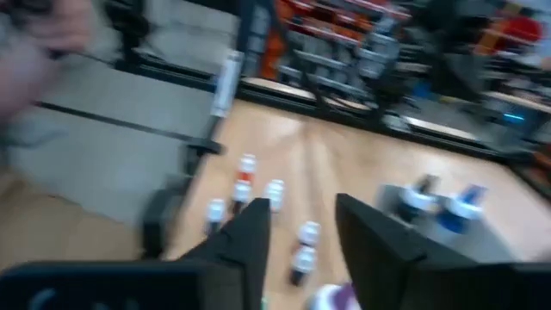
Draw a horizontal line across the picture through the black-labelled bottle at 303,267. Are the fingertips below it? No.
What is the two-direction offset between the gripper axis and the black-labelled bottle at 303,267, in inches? You'd move 1 in to the right and 6 in down.
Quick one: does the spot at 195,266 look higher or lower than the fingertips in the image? The spot at 195,266 is lower in the image.
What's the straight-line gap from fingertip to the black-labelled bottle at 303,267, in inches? Looks like 8 in.
